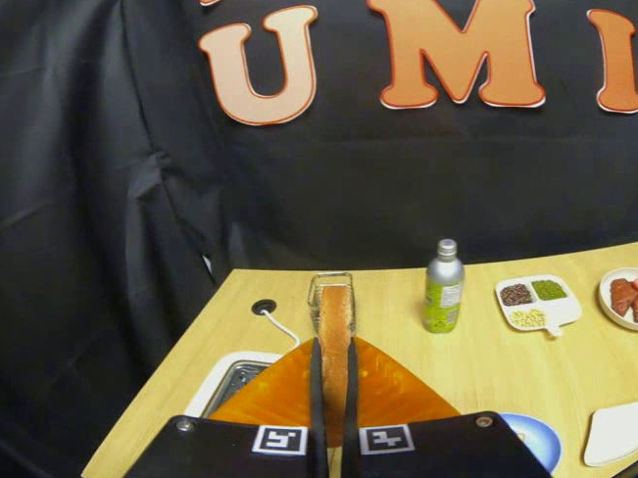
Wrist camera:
Tell me the distance from the viewpoint to the spot at (236, 119).
The z-distance from the camera to the spot at (236, 119) is 72.7 centimetres.

how far away is the green bottle near (444, 287) from the camera in this shot
Looking through the camera, the green bottle near (444, 287) is about 45.5 centimetres away.

Which is closer to the camera if you compare the spot at (558, 319) and the spot at (112, 190)?
Looking at the spot at (558, 319) and the spot at (112, 190), what sits nearer the lens is the spot at (558, 319).

How far does the camera sit from the spot at (421, 346)?
From the lens, the spot at (421, 346) is about 49.9 centimetres away.

Between the spot at (112, 190) and the green bottle near (444, 287), how far is it?
Straight-line distance, the green bottle near (444, 287) to the spot at (112, 190): 77.3 centimetres.

The spot at (160, 147) vs the spot at (217, 347): is the first one farther from the camera? True or false?
True

I'd like the distance from the camera to the spot at (379, 328).
Measured from the camera, the spot at (379, 328) is 56.1 centimetres away.

